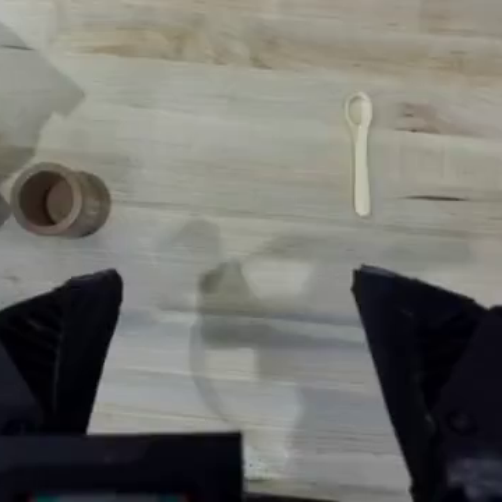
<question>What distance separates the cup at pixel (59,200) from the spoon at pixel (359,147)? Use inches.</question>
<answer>10.6 in</answer>
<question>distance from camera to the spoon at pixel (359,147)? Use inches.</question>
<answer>18.1 in</answer>
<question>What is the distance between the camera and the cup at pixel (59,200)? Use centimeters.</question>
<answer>44.2 cm</answer>
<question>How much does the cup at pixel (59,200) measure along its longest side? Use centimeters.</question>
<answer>8.4 cm</answer>
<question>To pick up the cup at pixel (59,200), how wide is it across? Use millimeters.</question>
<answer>55 mm</answer>
